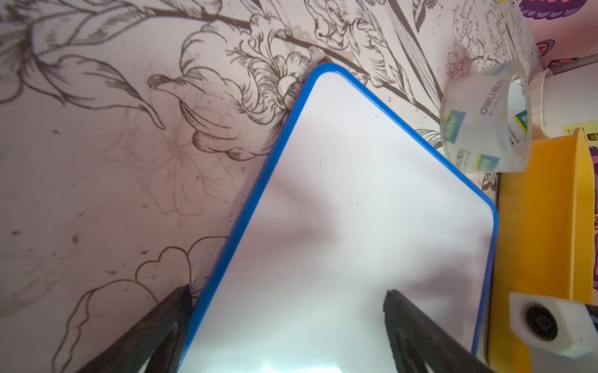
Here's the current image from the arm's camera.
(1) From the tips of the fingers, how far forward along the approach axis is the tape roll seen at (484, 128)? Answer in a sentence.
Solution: The tape roll seen at (484, 128) lies ahead of the gripper tips, along the gripper axis, by 0.130 meters.
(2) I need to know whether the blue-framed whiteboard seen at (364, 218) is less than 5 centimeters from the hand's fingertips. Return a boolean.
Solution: false
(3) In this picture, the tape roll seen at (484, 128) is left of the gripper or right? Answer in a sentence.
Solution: With respect to the fingers, the tape roll seen at (484, 128) is located on the right.
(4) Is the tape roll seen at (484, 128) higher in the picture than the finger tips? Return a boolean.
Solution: True.
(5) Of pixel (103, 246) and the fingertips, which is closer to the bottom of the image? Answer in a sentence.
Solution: The fingertips are closer to the bottom edge than pixel (103, 246).
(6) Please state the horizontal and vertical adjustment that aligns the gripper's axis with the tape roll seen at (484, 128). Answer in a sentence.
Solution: In the tool frame, pointing the fingers straight at the tape roll seen at (484, 128) calls for a shift of 0.180 meters to the right and 0.043 meters up.
